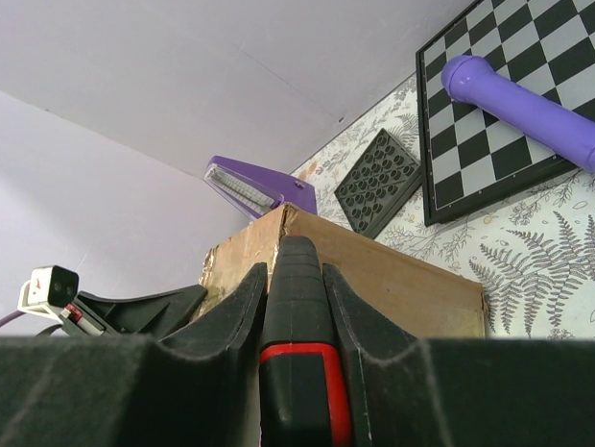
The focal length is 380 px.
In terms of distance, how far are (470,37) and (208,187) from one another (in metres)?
0.715

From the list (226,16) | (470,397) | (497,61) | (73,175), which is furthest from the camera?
(73,175)

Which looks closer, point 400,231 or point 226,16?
point 400,231

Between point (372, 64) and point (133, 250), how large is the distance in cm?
62.7

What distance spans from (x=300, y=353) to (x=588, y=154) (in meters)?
0.297

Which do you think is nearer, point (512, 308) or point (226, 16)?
point (512, 308)

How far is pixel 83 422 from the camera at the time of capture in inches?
1.17

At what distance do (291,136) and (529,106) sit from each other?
1.774ft

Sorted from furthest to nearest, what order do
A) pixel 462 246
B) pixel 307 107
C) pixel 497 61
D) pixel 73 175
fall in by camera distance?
pixel 73 175 → pixel 307 107 → pixel 497 61 → pixel 462 246

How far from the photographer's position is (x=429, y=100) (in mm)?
503

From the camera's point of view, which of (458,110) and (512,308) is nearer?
(512,308)

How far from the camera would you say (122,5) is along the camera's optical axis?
60.8 centimetres

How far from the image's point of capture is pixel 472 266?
1.228 ft

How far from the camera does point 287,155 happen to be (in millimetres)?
869

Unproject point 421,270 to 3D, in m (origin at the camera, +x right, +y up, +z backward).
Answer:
(0.099, -0.037, -0.299)

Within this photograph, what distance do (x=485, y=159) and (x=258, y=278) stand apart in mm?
340

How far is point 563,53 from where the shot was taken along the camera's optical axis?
353 mm

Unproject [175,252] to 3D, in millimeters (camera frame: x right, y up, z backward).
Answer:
(-289, -68, -892)

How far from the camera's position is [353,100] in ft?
2.313

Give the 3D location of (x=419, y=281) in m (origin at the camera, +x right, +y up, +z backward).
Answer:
(0.096, -0.045, -0.294)

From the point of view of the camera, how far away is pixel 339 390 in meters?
0.077

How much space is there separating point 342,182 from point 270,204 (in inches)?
5.68

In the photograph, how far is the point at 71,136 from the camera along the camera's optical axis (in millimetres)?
852
